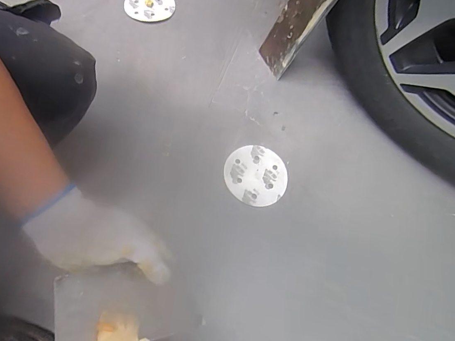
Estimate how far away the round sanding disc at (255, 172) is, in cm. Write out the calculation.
Endpoints: (223, 176), (287, 176)
Actual span ≈ 12.3 cm
Apparent span = 287 - 223 = 64 px
Focal length ≈ 310 px
Distance = focal length · actual span / apparent span = 310 · 12.3 / 64 = 59.6 cm
